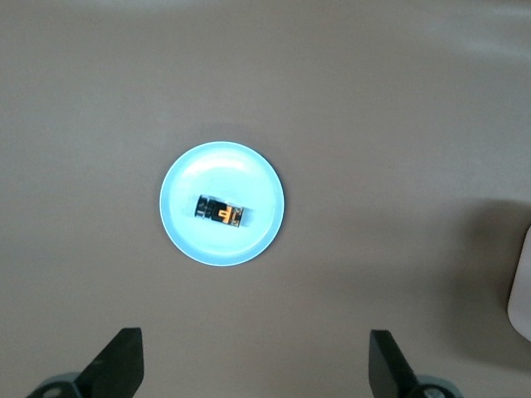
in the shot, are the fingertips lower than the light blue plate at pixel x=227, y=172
Yes.
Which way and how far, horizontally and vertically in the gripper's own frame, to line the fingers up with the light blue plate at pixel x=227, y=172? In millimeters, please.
You'd move 70 mm left and 76 mm up.
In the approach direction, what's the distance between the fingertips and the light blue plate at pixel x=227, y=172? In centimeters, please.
That'd be 42.7 cm.
